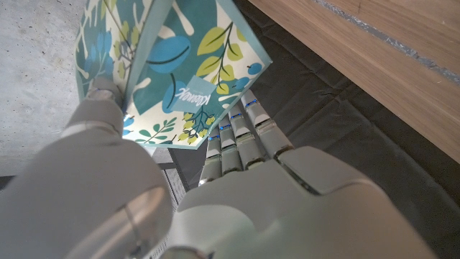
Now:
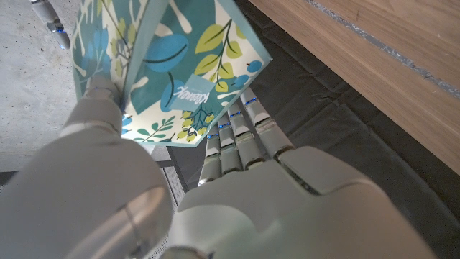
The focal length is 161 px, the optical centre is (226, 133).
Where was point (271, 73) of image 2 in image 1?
[272, 71]
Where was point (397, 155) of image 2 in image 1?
[401, 149]
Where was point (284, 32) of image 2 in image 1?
[284, 31]
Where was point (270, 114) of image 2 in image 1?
[270, 115]
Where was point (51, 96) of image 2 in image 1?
[52, 99]
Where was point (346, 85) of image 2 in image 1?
[348, 80]
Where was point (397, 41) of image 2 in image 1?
[400, 31]
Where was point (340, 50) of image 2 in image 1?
[341, 45]
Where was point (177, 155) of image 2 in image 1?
[178, 156]
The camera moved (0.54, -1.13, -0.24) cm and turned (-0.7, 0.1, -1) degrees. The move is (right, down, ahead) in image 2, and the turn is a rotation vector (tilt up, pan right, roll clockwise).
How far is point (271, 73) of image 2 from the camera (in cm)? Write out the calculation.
Same point in image 1: (272, 71)
Lens distortion: small, but non-square pixels can throw off triangulation
Depth by eye ≈ 66.2 cm
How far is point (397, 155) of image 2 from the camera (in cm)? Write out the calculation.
Same point in image 1: (401, 149)
Lens distortion: small
With the camera's turn undone = (401, 149) rotated by (0.7, -0.1, 1) degrees = (400, 150)
Parallax in y = 150 − 155 = -5 px, too small to triangulate
Depth by eye ≈ 44.5 cm
